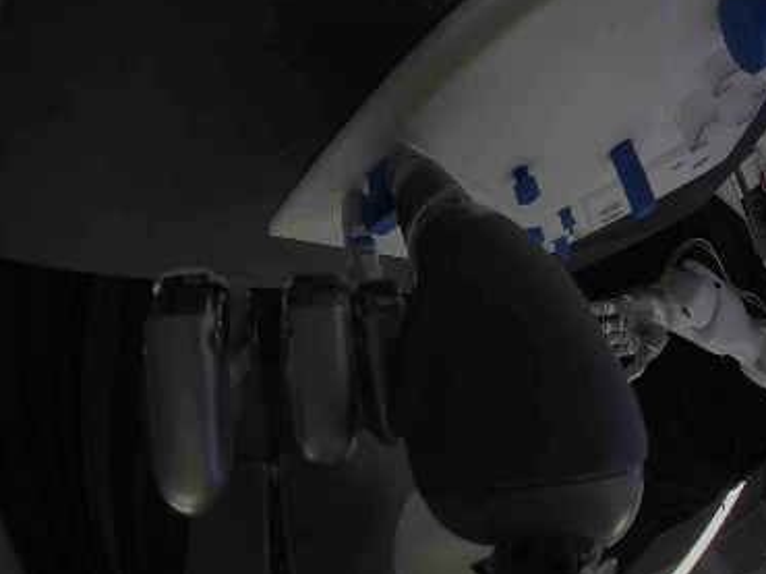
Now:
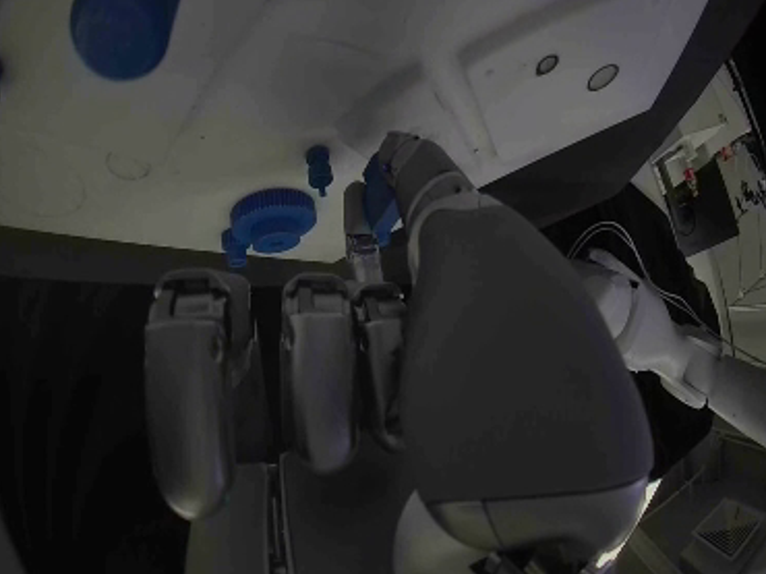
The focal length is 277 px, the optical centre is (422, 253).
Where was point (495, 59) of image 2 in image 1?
[658, 169]
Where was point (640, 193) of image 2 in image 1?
[724, 203]
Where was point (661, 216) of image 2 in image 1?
[741, 223]
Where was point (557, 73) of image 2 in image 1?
[680, 166]
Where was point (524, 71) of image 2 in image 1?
[667, 169]
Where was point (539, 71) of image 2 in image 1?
[672, 168]
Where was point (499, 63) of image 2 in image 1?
[659, 170]
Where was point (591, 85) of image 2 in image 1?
[693, 165]
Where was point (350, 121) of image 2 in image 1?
[593, 197]
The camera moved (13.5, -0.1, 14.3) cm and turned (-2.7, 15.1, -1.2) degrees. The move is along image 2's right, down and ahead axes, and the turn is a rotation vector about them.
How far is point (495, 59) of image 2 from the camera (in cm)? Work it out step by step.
In image 1: (658, 169)
Lens distortion: too large to triangulate
Depth ≈ 11.3 cm
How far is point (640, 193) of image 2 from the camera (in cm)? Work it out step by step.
In image 1: (724, 203)
Lens distortion: too large to triangulate
Depth ≈ 119.0 cm
